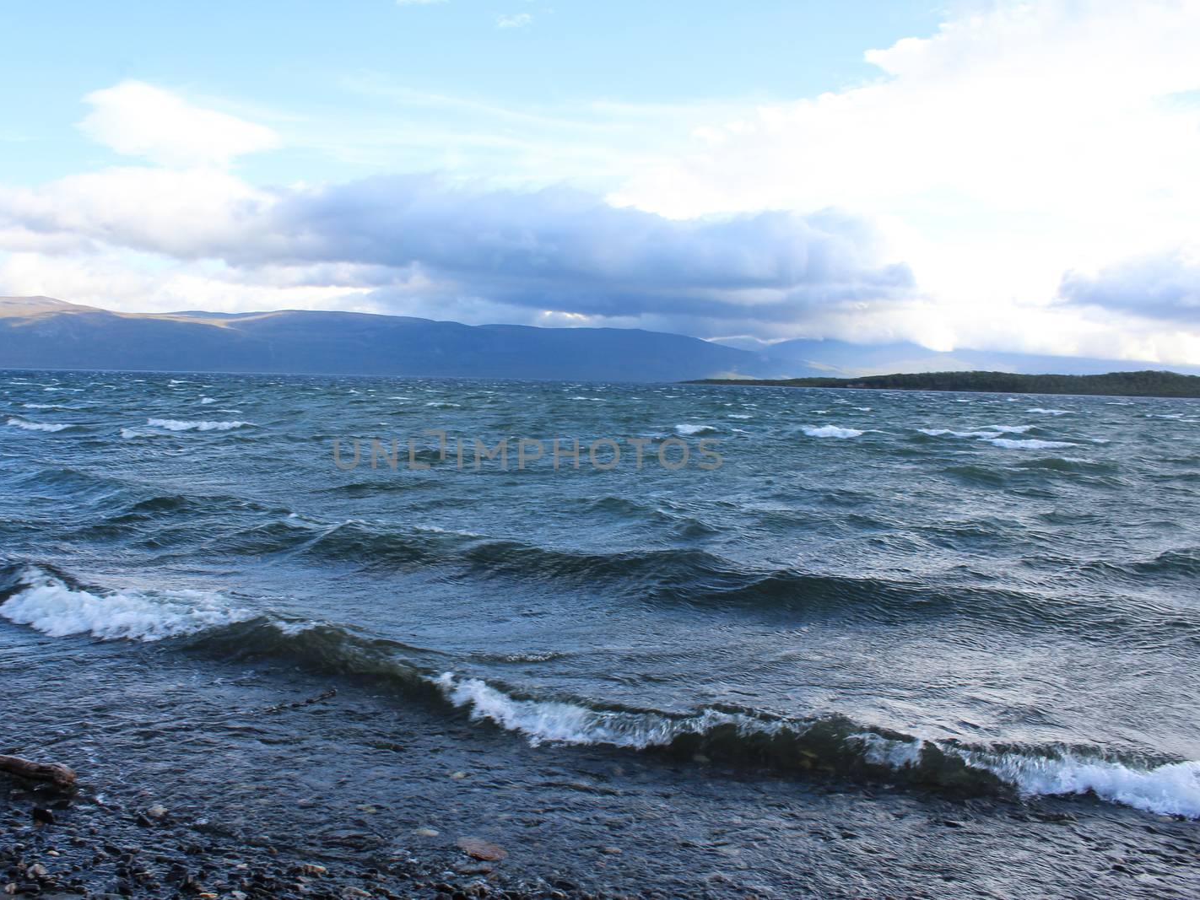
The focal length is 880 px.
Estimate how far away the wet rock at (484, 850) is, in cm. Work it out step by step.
Edges: (456, 841), (505, 857)
Physical size ≈ 29.5 cm
Apparent size = √((505 − 456)² + (857 − 841)²) = 52 px
Distance = focal length × physical size / apparent size = 880 × 29.5 / 52 = 499.2 cm
